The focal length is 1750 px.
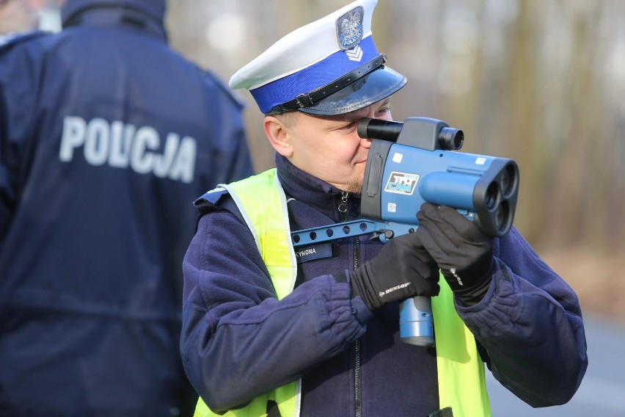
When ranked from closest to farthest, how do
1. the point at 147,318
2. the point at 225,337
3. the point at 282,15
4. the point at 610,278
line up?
1. the point at 225,337
2. the point at 147,318
3. the point at 610,278
4. the point at 282,15

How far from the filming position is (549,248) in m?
35.0

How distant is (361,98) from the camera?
4.52 m

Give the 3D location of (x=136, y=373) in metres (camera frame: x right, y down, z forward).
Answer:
(-0.61, 0.57, 6.07)

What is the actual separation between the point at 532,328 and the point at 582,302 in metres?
23.5

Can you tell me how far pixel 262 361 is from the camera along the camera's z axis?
404 cm

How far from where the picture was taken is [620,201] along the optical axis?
3681 centimetres

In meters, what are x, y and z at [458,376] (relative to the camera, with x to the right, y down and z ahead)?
(0.37, 0.43, 4.43)

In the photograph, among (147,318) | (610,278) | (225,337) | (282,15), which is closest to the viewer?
(225,337)

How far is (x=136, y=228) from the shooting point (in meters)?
6.11

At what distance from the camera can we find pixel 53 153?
231 inches

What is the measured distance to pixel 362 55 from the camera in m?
4.76

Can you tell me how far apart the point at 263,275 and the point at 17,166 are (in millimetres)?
1604

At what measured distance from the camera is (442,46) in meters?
44.0

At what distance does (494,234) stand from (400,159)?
448 millimetres

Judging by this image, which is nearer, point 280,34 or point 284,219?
point 284,219

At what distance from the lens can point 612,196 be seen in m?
37.1

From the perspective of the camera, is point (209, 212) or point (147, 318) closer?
point (209, 212)

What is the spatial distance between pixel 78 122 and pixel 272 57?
1.60 meters

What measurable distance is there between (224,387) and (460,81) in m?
34.9

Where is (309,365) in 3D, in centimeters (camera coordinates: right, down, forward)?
(-1, 36, 404)

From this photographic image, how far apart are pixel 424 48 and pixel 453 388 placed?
43253 millimetres

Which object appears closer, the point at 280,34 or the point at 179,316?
the point at 179,316
